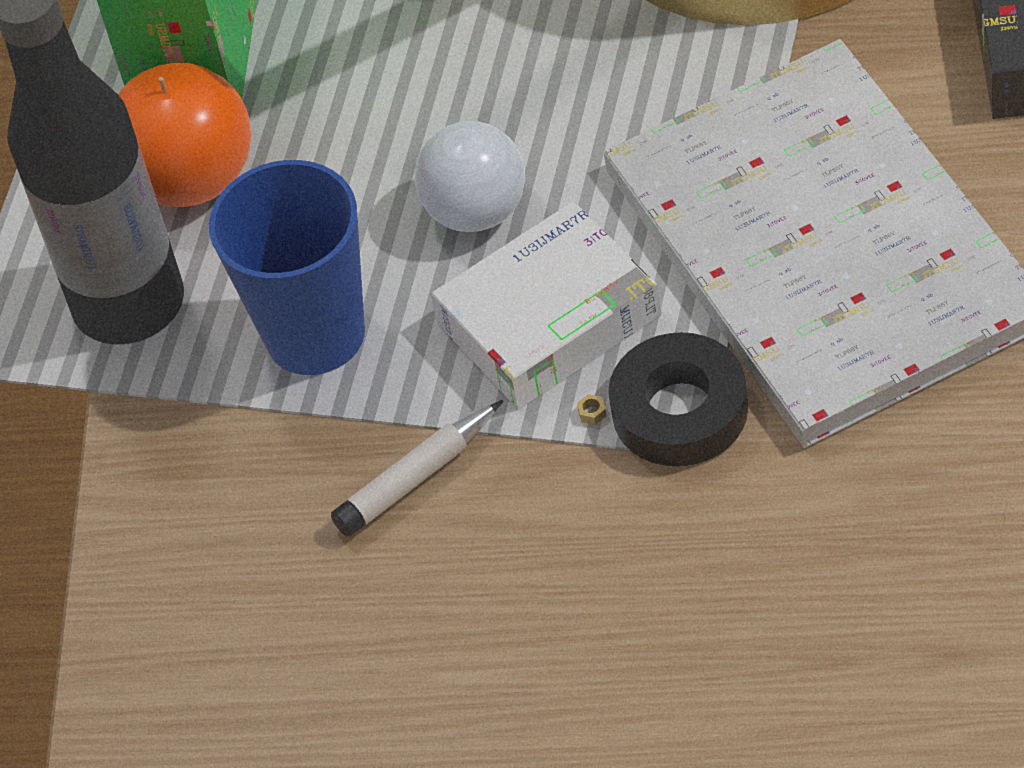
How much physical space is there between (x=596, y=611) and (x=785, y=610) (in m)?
0.090

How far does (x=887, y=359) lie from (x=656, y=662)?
0.195 m

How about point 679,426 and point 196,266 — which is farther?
point 196,266

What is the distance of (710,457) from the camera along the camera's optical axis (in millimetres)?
1698

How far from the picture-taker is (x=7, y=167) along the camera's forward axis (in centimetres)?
293.7

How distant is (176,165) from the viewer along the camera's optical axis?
1783mm

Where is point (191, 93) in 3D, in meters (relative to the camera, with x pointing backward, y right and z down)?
(-1.787, -0.164, -0.149)

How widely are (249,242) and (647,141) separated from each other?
8.56 inches

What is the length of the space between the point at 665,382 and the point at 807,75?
199 millimetres

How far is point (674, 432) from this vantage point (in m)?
1.688

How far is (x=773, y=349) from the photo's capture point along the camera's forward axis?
1.714m

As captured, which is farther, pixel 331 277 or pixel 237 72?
pixel 237 72

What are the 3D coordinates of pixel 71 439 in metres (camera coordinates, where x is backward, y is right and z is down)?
(-2.763, -0.349, 0.044)

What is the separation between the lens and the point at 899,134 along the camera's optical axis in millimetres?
1783

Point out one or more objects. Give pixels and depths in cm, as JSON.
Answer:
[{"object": "bottle", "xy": [87, 183], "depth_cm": 168.1}]

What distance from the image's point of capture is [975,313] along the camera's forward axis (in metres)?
1.712

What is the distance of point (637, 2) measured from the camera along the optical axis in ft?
6.162
